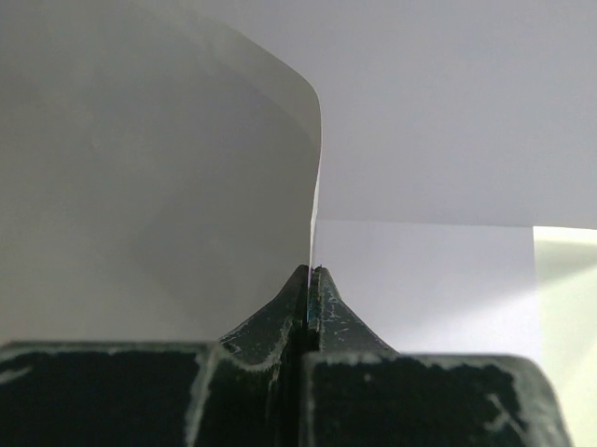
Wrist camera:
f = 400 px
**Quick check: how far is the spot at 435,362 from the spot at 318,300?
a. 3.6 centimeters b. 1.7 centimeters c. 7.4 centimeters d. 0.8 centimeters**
c.

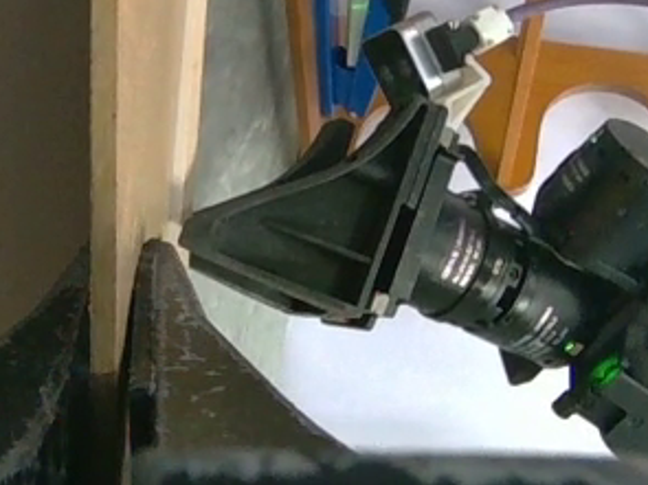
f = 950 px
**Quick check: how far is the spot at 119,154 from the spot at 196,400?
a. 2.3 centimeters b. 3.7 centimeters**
b.

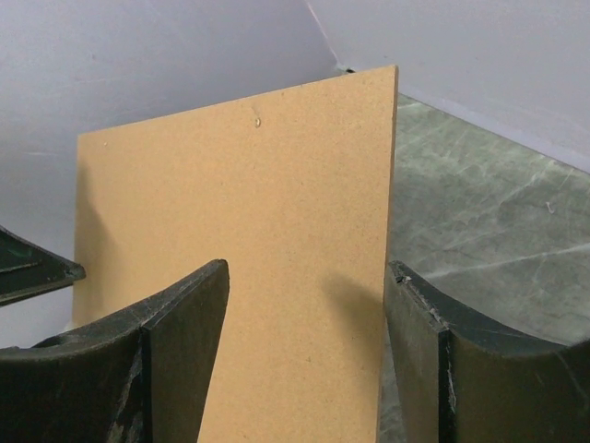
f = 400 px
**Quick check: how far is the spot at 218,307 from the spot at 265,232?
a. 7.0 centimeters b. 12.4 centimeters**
a.

